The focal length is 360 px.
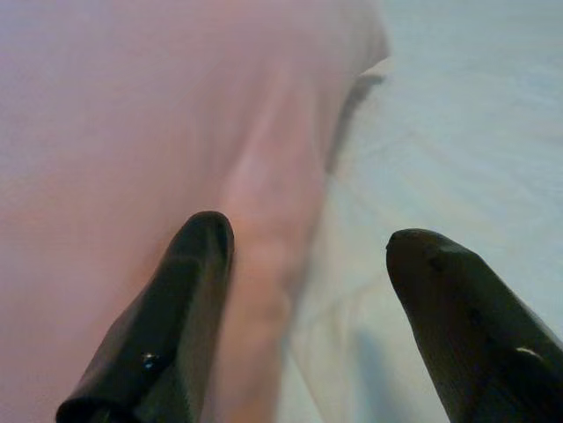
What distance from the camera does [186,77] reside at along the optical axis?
0.11 metres

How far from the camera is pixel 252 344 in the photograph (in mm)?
109

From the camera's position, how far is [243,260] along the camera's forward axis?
11.0 cm

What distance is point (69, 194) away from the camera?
84 millimetres

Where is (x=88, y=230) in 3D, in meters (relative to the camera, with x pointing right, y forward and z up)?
(-0.048, 0.088, -0.005)

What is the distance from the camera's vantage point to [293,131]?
0.15m

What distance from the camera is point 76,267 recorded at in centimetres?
8.7

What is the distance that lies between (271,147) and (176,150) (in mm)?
43

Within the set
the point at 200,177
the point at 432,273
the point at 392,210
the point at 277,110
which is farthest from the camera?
the point at 392,210

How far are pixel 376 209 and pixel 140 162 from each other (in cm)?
13.6

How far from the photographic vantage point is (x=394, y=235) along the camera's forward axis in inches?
3.92

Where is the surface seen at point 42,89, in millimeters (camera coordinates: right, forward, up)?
(-60, 89, 30)

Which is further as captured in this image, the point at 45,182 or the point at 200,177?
the point at 200,177

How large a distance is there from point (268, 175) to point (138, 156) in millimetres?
51

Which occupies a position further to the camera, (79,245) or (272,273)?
(272,273)

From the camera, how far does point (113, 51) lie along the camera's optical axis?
9.9cm

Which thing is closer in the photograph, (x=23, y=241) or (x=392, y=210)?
(x=23, y=241)

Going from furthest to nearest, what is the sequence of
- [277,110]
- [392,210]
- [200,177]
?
[392,210] → [277,110] → [200,177]

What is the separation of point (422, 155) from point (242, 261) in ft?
0.57

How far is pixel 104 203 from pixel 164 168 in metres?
0.02

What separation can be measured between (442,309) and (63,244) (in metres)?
0.09

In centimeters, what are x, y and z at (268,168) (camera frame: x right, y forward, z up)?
(-0.5, 13.8, 1.5)

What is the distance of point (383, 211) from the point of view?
19.7 cm
